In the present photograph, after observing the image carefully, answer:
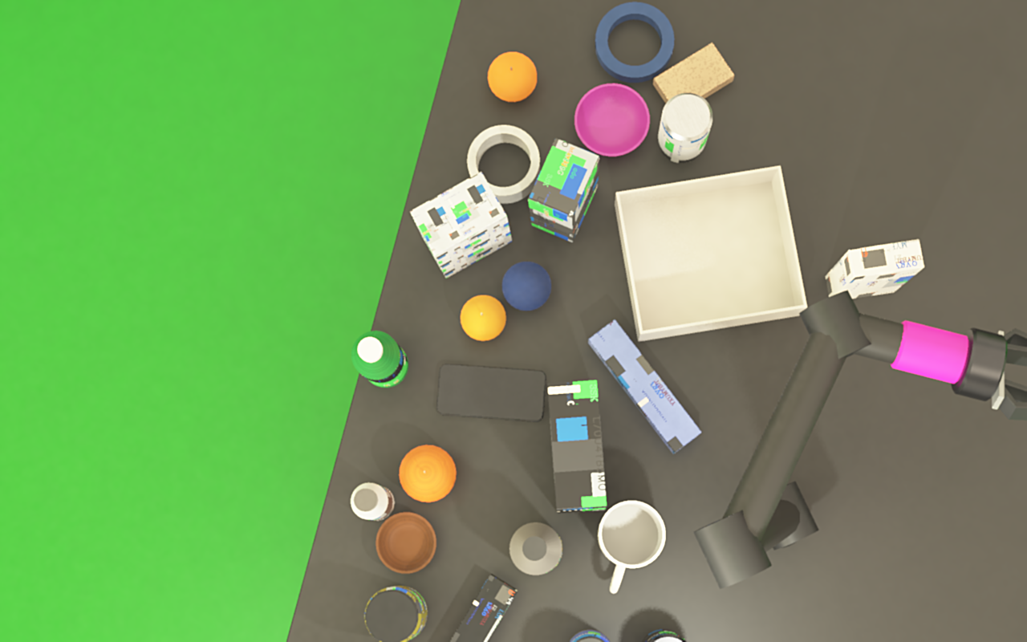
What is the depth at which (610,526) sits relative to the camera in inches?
80.09

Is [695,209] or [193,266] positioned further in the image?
[193,266]

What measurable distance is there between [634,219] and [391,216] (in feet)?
3.059

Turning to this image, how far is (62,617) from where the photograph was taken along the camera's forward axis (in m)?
2.847

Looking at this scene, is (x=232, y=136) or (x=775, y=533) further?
(x=232, y=136)

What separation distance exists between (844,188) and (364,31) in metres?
1.234

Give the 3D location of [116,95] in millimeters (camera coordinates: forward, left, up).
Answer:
(2997, 781, 443)

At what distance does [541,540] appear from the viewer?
1.869 m

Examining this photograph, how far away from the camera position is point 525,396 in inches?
81.16

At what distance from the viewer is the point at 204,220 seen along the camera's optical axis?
2.951 m

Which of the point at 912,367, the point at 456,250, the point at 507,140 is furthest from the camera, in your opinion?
the point at 507,140

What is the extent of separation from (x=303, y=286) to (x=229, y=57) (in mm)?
486

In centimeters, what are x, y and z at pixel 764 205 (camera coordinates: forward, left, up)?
(209.3, -34.5, 15.9)

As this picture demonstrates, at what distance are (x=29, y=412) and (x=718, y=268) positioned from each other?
1.483 m

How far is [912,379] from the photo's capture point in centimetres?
205.1

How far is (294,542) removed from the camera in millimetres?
2850

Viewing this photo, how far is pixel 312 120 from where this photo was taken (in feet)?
9.751

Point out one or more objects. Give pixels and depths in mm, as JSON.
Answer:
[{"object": "mug", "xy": [631, 537], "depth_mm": 2031}]
